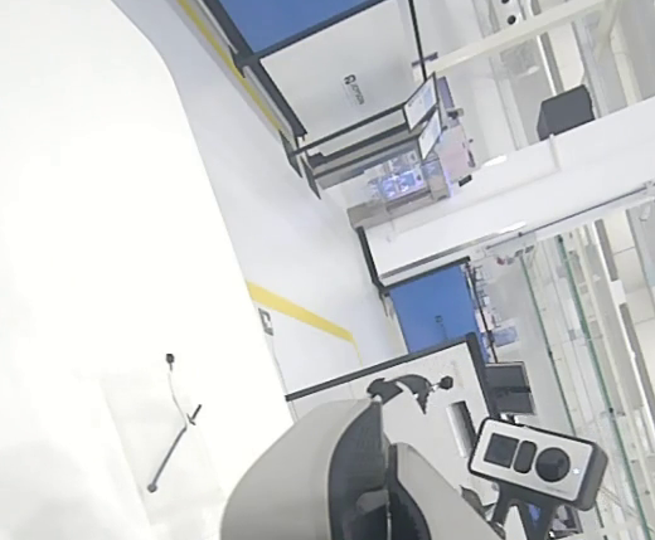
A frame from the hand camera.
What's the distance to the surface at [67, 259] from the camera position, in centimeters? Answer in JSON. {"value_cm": 36.4}
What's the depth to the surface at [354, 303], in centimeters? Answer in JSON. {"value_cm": 294.2}
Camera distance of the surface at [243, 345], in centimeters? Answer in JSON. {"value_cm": 52.9}
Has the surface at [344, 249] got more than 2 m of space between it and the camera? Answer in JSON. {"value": true}
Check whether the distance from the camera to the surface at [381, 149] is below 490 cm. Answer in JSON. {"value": true}
